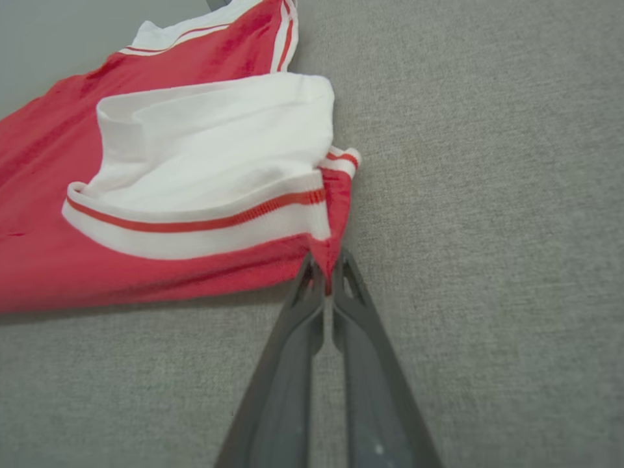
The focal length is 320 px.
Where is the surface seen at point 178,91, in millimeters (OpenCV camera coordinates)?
(-69, -73, 164)

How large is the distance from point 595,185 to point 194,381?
169 millimetres

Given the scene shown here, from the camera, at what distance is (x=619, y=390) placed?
0.282 ft

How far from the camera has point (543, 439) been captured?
8.7 cm

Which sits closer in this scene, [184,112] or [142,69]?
[184,112]

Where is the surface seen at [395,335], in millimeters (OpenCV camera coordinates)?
(29, 35, 109)

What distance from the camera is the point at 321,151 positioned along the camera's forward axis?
0.436 feet

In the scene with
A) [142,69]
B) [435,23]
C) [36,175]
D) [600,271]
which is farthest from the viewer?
[142,69]

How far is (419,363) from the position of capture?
10.3 cm

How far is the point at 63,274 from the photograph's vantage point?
148 mm

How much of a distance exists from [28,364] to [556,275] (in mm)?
229

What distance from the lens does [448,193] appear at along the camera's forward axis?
5.05 inches

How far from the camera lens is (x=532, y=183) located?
0.12 metres

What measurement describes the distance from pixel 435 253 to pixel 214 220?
0.08 m

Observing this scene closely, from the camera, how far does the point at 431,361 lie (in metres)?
0.10

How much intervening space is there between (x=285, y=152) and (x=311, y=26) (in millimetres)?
153

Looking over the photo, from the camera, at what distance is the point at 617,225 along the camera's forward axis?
105 millimetres

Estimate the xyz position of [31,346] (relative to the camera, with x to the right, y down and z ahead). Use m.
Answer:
(-0.139, 0.056, 0.155)

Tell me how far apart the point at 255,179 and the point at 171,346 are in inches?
3.06

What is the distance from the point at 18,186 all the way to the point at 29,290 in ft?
0.35

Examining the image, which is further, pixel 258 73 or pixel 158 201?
pixel 258 73

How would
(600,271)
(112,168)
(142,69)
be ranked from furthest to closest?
(142,69), (112,168), (600,271)

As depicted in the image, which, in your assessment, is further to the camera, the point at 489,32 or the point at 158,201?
the point at 489,32
